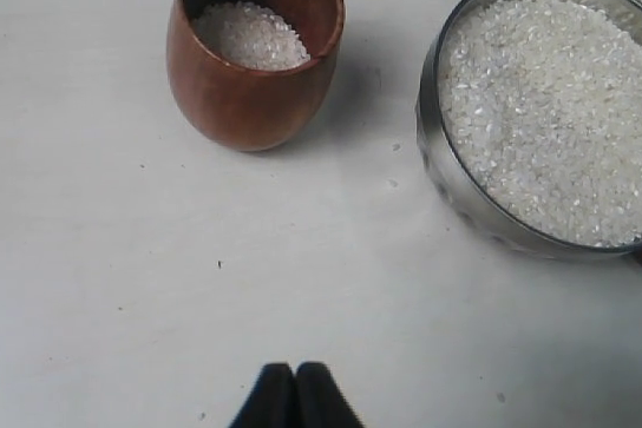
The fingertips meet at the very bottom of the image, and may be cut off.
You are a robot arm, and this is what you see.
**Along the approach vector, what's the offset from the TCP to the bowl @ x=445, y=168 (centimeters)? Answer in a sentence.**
In the gripper's forward direction, the gap from the tips to the bowl @ x=445, y=168 measures 15.1cm.

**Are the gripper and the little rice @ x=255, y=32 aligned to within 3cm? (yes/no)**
No.

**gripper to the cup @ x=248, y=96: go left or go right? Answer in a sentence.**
Compared with the jaws, the cup @ x=248, y=96 is off to the left.

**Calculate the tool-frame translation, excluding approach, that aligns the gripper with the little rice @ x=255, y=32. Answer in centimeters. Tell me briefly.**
It's 1.7cm left and 7.3cm up in the gripper's frame.

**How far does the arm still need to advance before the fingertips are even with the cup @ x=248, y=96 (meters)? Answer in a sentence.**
The remaining forward travel before the fingers are even with the cup @ x=248, y=96 is 0.139m.

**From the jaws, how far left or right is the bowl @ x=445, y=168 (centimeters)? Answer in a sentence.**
Relative to the jaws, the side-to-side position of the bowl @ x=445, y=168 is 6.7cm right.

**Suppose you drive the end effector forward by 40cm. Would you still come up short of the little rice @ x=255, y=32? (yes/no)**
No.

